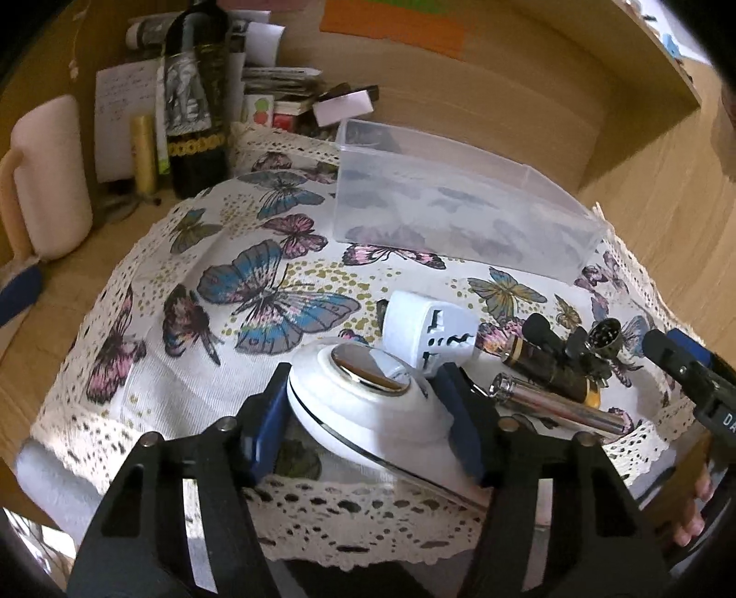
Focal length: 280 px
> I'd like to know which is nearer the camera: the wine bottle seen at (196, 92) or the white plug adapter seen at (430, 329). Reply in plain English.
Weighing the wine bottle seen at (196, 92) against the white plug adapter seen at (430, 329) for camera distance, the nearer is the white plug adapter.
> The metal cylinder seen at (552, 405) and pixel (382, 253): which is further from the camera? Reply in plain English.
Ranking the metal cylinder seen at (552, 405) and pixel (382, 253) by depth, the farther comes out as pixel (382, 253).
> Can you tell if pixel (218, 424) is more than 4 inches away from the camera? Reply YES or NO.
NO
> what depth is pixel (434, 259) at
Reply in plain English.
As far as I can tell, pixel (434, 259) is 8.5 inches from the camera.
